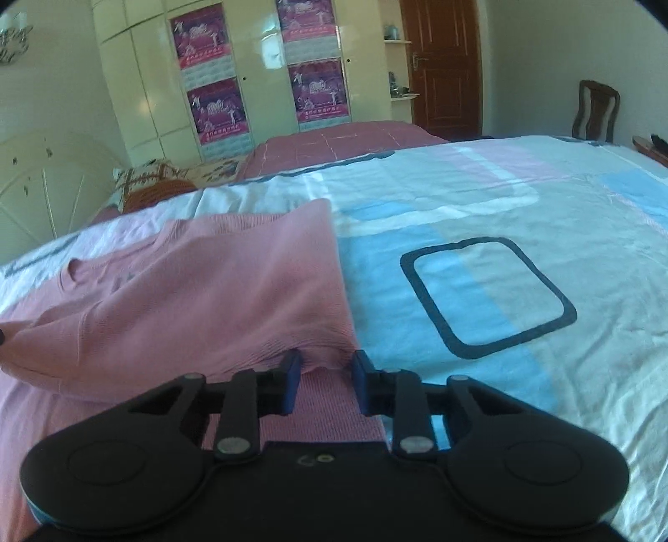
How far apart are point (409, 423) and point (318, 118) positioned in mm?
2447

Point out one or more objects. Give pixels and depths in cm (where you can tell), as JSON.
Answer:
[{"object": "sweater", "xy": [201, 292], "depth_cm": 21.8}, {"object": "chair", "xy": [594, 111]}, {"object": "brown door", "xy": [442, 67], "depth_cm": 233.5}]

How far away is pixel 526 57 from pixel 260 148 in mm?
2514

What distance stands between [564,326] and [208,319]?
9.54 inches

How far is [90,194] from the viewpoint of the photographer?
1408mm

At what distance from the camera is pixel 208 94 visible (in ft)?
6.028

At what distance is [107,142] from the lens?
1.615 metres

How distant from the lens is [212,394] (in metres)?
0.085

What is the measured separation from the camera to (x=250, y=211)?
0.348 m

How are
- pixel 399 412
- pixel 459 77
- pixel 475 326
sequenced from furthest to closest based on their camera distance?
pixel 459 77
pixel 475 326
pixel 399 412

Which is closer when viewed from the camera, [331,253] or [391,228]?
[331,253]

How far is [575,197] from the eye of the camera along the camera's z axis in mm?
278

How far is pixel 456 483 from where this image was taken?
4.4cm

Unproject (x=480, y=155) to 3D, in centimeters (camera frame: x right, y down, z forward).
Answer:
(22.3, -19.1, 38.8)

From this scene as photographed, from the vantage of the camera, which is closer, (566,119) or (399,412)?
(399,412)

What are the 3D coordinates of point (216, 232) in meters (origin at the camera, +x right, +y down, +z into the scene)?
(-0.117, -0.057, 0.314)

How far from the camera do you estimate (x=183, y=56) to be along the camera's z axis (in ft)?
5.246

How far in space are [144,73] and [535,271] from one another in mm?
2557
